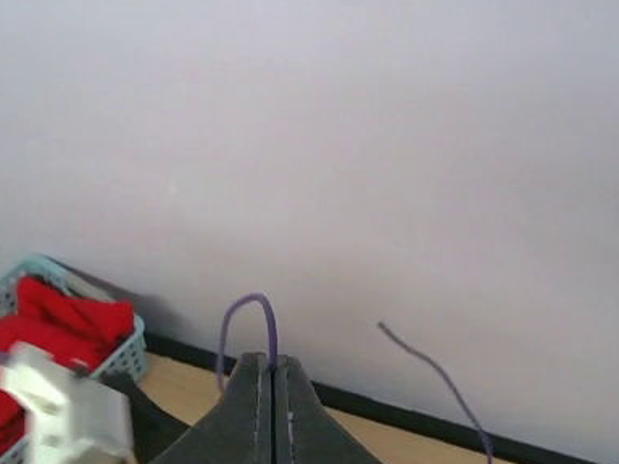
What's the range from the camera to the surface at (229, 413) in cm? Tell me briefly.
Its depth is about 10.0 cm.
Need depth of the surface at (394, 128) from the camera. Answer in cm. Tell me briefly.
Close to 48.7 cm.
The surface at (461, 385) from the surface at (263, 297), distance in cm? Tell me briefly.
Just about 23.4 cm.
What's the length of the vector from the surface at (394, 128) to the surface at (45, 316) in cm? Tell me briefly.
Somewhere around 50.8 cm.
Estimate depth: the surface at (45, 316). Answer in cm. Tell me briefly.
The camera is 75.6 cm from the surface at (45, 316).
